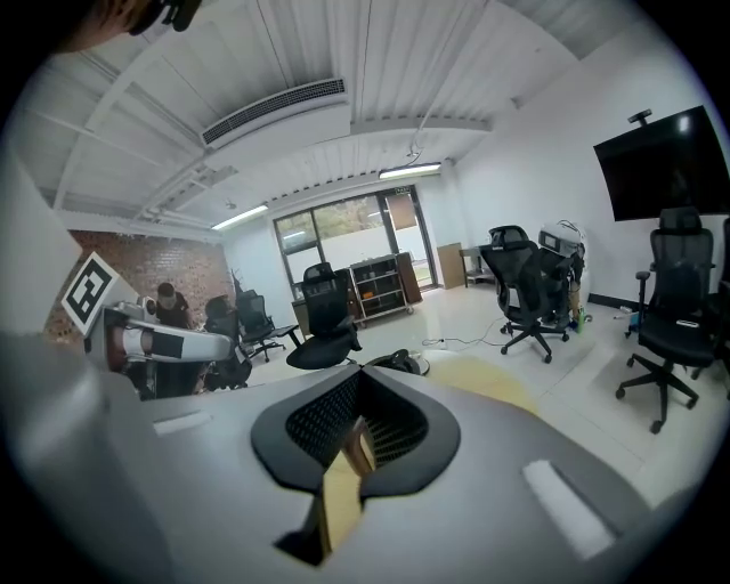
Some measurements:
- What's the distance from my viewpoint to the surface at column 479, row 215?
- The camera is 2.89 m from the surface at column 479, row 215.
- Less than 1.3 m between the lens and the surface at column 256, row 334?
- no
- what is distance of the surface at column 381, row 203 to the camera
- Approximately 3.83 m.
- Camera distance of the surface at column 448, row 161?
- That's 3.18 m.
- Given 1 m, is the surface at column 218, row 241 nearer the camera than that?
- no
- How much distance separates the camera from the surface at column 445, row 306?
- I'd say 2.83 m.
